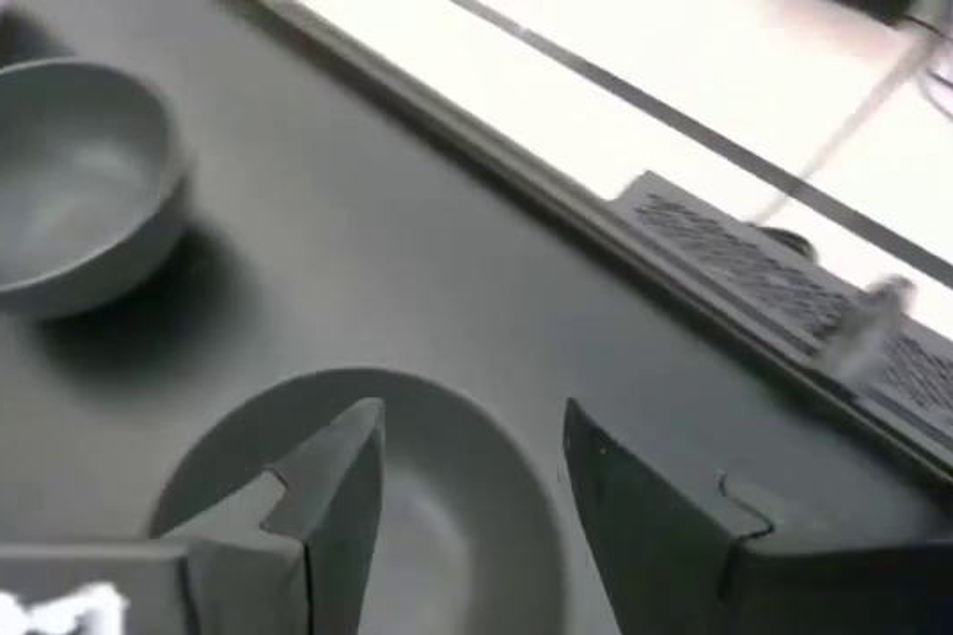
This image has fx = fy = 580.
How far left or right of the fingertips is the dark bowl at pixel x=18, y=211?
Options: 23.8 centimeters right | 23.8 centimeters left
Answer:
23.8 centimeters left
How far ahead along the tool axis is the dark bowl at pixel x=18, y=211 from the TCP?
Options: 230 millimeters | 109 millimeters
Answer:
230 millimeters
